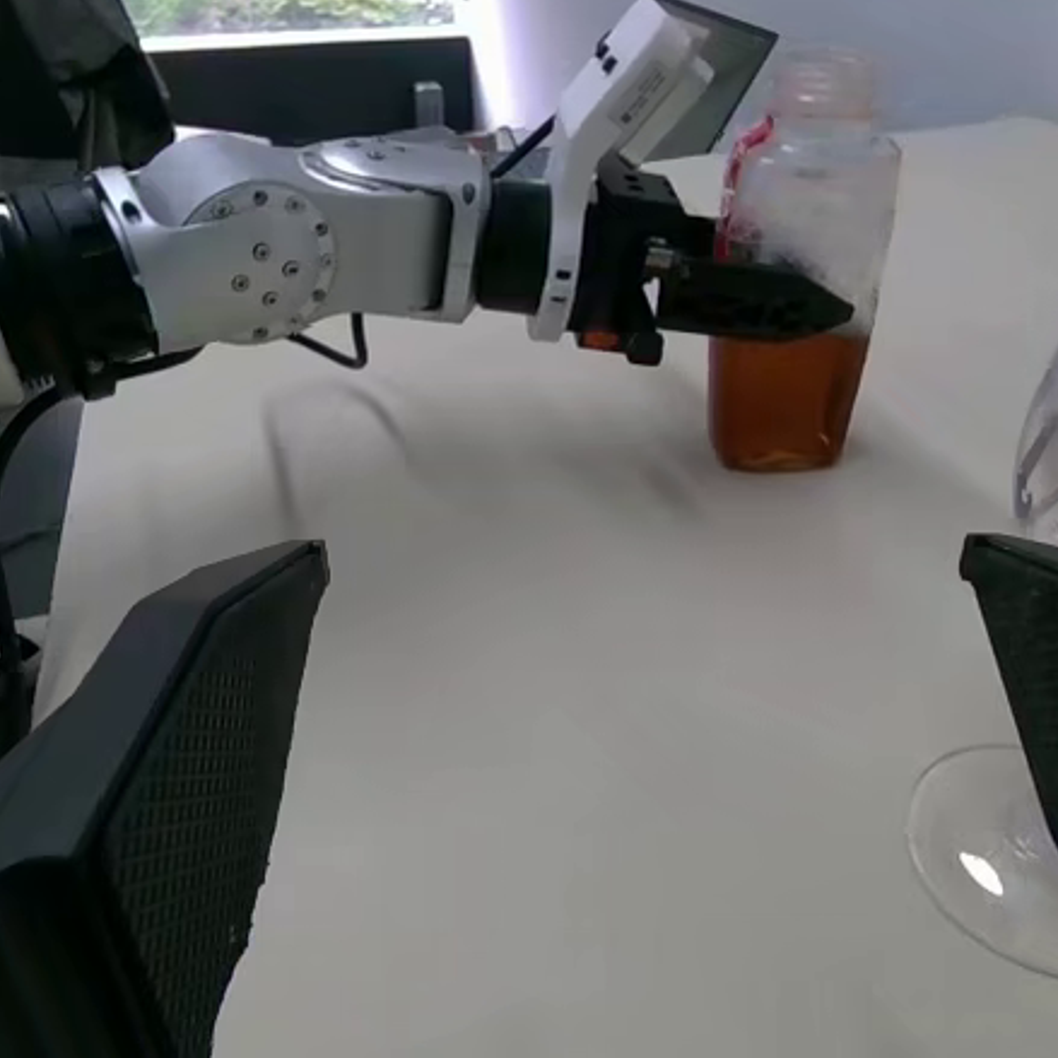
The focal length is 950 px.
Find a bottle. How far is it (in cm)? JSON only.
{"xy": [813, 172], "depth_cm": 32.9}
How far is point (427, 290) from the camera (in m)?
0.347
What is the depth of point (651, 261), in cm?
34.0
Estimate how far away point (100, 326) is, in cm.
29.8
